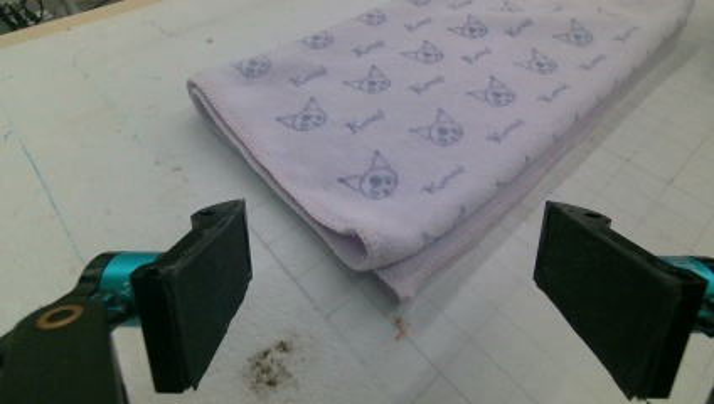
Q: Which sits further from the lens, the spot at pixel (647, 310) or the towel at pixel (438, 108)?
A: towel at pixel (438, 108)
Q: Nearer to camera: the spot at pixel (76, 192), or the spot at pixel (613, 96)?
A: spot at pixel (76, 192)
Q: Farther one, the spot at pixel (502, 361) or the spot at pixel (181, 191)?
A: spot at pixel (181, 191)
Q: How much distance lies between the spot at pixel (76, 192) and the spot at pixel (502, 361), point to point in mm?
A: 230
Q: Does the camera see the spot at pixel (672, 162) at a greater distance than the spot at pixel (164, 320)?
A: yes
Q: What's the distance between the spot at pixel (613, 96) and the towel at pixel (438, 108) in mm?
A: 125
